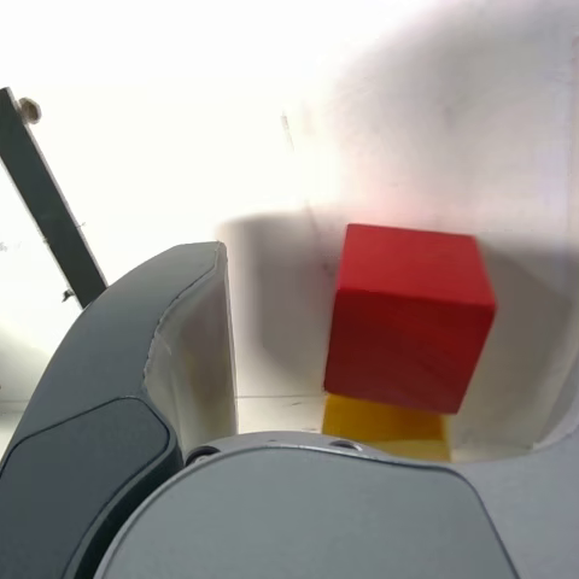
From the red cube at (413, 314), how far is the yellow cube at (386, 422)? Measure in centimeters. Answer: 4.3
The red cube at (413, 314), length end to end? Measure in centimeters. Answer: 5.4
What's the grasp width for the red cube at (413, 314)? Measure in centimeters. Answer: 3.9
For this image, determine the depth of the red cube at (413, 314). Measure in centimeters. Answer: 12.3
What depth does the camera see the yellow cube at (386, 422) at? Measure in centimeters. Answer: 14.8
